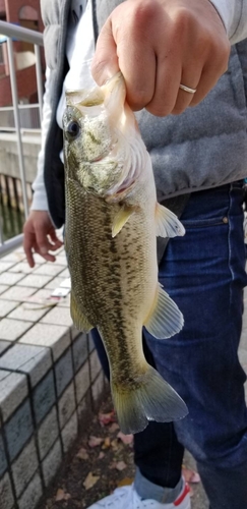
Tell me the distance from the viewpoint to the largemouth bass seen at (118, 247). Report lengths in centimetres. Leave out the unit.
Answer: 69.1
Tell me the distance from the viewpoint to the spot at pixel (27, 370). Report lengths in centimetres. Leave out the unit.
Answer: 93.9
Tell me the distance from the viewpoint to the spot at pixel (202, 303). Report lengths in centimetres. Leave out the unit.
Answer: 75.7
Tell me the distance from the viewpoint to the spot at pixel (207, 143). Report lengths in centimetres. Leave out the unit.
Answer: 74.1
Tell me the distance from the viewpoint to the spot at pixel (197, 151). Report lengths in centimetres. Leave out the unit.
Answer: 74.1
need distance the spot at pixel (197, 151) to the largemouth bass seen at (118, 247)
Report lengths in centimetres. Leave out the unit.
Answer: 13.9
